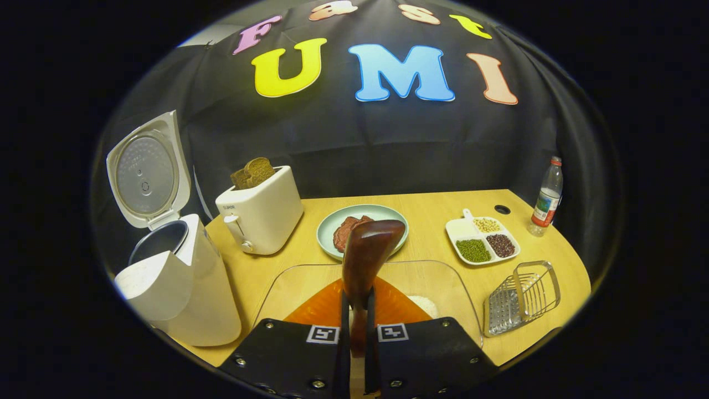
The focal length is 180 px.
Along the camera's viewing axis, pixel (303, 163) is sixty-four centimetres out.
Out of pixel (478, 253) and pixel (341, 204), closest to the camera is pixel (478, 253).
Seen from the camera, pixel (403, 143) lies at a depth of fifty-five centimetres.
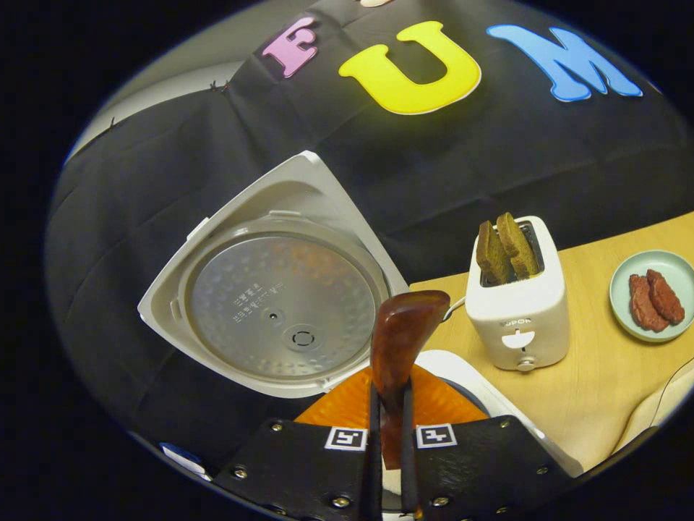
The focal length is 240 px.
Along the camera's viewing axis, pixel (378, 123) is forty-nine centimetres out.
Out of pixel (489, 284) and pixel (394, 372), closest to the camera is pixel (394, 372).
Seen from the camera, pixel (371, 124) lies at a depth of fifty centimetres.
